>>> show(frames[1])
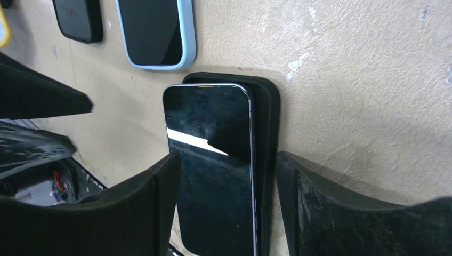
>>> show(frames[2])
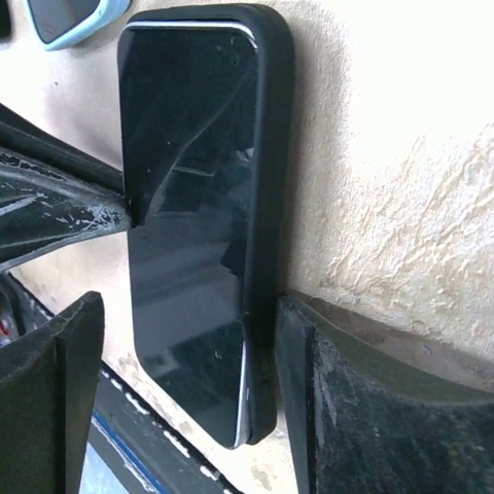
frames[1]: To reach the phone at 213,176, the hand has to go left.
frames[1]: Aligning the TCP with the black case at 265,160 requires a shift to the right.
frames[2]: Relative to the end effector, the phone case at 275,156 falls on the right.
